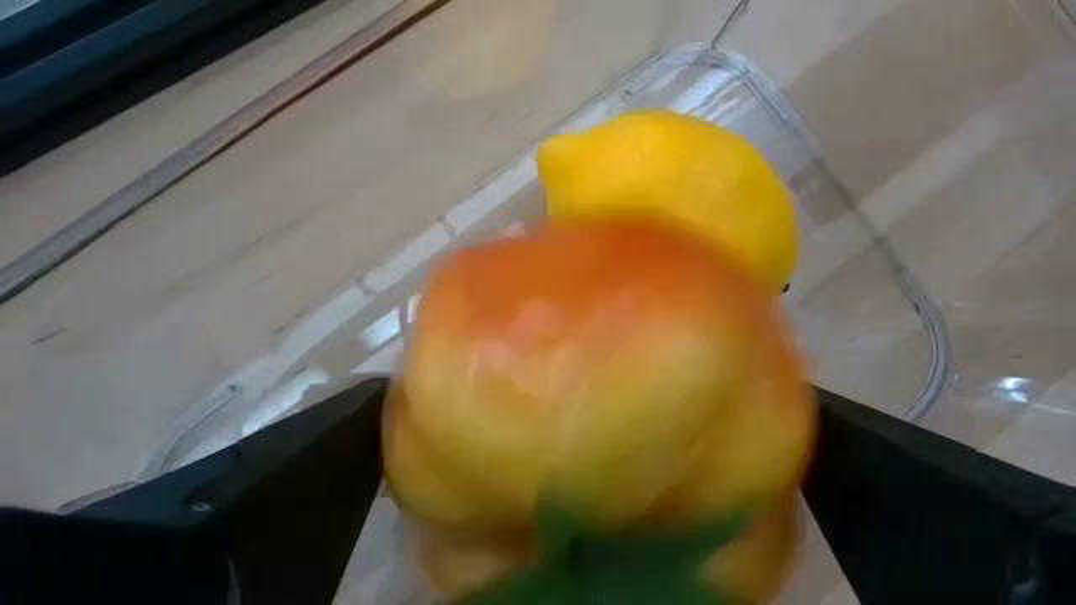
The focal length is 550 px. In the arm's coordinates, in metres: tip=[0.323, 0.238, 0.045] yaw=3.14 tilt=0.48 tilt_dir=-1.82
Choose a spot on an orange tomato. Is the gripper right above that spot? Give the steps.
Orange tomato: at (599, 387)
Spot straight below the gripper: (593, 402)
Offset right in the image ≈ -0.006 m
Offset up in the image ≈ 0.004 m
Image right, in the arm's axes = (cos(yaw), sin(yaw)) = (cos(3.14), sin(3.14)) = (-1.000, 0.002)
Image up, in the arm's axes = (-sin(yaw), cos(yaw)) = (-0.002, -1.000)
Move = offset right × image right + offset up × image up = -0.006 × (-1.000, 0.002) + 0.004 × (-0.002, -1.000) = (0.006, -0.004) m
New position = tip + move = (0.323, 0.238) + (0.006, -0.004) = (0.329, 0.234) m
Distance to move = √(0.006² + (-0.004)²) = 0.007 m
Lined up (within 0.02 m)? 0.007 < 0.02, so yes
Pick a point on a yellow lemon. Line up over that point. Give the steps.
Yellow lemon: at (675, 177)
Spot straight below the gripper: (593, 402)
Offset right in the image ≈ 0.021 m
Offset up in the image ≈ 0.050 m
Image right, in the arm's axes = (cos(yaw), sin(yaw)) = (cos(3.14), sin(3.14)) = (-1.000, 0.002)
Image up, in the arm's axes = (-sin(yaw), cos(yaw)) = (-0.002, -1.000)
Move = offset right × image right + offset up × image up = 0.021 × (-1.000, 0.002) + 0.050 × (-0.002, -1.000) = (-0.021, -0.050) m
New position = tip + move = (0.323, 0.238) + (-0.021, -0.050) = (0.302, 0.188) m
Distance to move = √((-0.021)² + (-0.050)²) = 0.054 m
Already lined up (within 0.02 m)? 0.054 ≥ 0.02, so no
